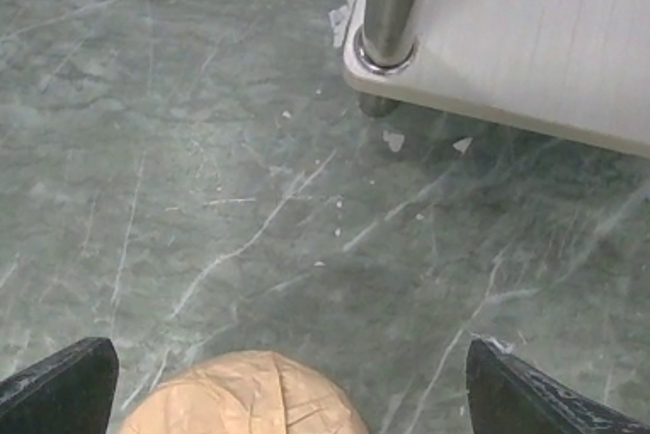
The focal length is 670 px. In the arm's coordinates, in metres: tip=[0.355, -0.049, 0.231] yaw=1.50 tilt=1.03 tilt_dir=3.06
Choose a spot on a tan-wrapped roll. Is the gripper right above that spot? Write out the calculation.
Tan-wrapped roll: pixel (245, 412)
Going straight down, the gripper lands at: (315, 367)
Gap right in the picture ≈ -0.025 m
Gap up in the picture ≈ -0.016 m
Picture right, in the arm's axes = (cos(yaw), sin(yaw)) = (cos(1.50), sin(1.50)) = (0.071, 0.997)
Picture up, in the arm's axes = (-sin(yaw), cos(yaw)) = (-0.997, 0.071)
Move = gap right · picture right + gap up · picture up = -0.025 · (0.071, 0.997) + (-0.016) · (-0.997, 0.071) = (0.014, -0.026) m
Goal = tip + move = (0.355, -0.049) + (0.014, -0.026) = (0.369, -0.075) m
Distance to move = √(0.014² + (-0.026)²) = 0.030 m
Lined up (within 0.02 m)? 0.030 ≥ 0.02, so no
